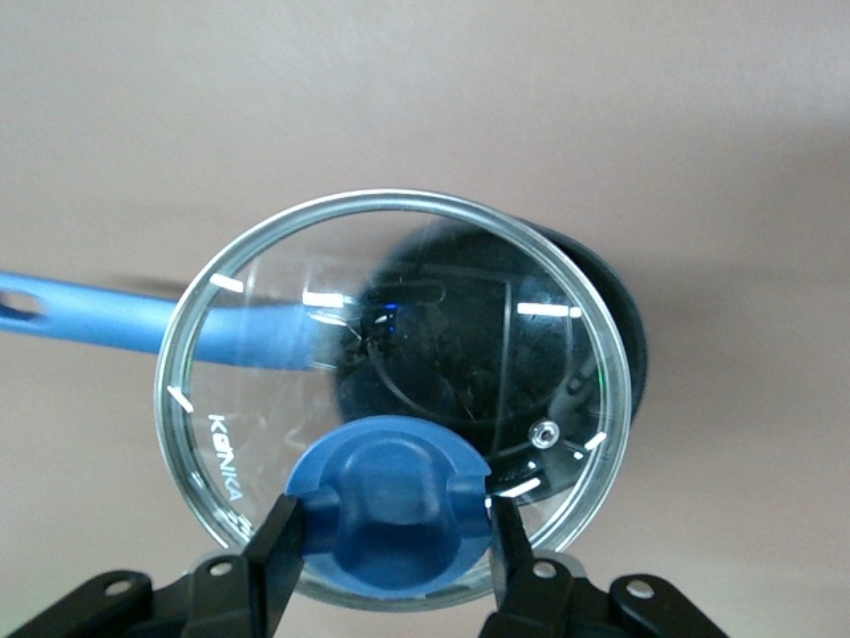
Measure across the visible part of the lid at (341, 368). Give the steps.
True span ≈ 16.6 cm
Edge pixels: (158, 366), (629, 372)
Span in pixels = √((629 - 158)² + (372 - 366)²) = 471 px
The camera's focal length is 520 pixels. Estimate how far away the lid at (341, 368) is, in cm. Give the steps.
Depth = focal length × true span / span in pixels = 520 × 16.6 / 471 = 18.3 cm
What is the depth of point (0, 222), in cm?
33.1
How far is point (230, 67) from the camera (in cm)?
30.0
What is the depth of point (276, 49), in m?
0.297
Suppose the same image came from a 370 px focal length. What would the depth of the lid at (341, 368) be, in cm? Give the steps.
Depth = focal length × true span / span in pixels = 370 × 16.6 / 471 = 13.0 cm
